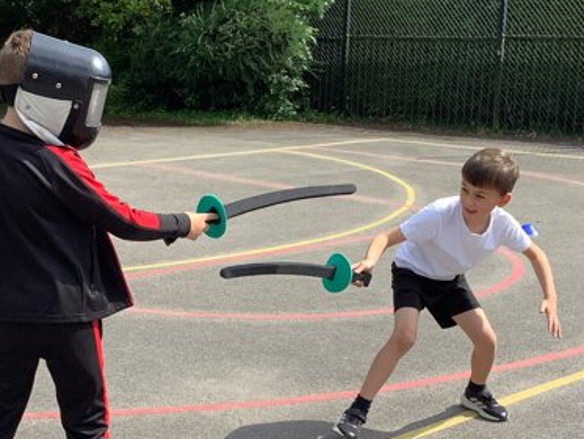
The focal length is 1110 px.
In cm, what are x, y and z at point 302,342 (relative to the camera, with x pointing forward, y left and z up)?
(671, -7, -74)

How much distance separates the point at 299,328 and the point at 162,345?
948 mm

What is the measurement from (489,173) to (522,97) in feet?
52.4

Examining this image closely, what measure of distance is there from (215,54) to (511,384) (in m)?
16.4

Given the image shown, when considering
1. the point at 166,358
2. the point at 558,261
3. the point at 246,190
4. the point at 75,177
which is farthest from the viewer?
the point at 246,190

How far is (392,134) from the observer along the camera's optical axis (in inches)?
805

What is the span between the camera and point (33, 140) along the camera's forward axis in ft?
11.4

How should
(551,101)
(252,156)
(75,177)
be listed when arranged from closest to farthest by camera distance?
1. (75,177)
2. (252,156)
3. (551,101)

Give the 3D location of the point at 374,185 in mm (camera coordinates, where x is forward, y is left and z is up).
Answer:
(13686, -1006, 405)

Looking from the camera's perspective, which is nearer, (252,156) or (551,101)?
(252,156)

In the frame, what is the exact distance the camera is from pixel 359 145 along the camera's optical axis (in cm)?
1837

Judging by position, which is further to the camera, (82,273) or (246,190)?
(246,190)

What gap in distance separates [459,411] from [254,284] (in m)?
2.99

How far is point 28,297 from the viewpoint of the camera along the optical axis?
3.45 m

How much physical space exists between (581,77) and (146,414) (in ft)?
51.5

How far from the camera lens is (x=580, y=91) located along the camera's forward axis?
19624mm

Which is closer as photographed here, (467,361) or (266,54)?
(467,361)

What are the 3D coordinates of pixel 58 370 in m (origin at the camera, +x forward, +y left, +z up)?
(3.57, 0.76, -0.49)

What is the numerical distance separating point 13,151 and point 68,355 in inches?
26.4

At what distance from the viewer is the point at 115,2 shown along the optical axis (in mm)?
23402

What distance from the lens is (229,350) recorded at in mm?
6483

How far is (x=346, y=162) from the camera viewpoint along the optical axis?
630 inches

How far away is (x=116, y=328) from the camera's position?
270 inches
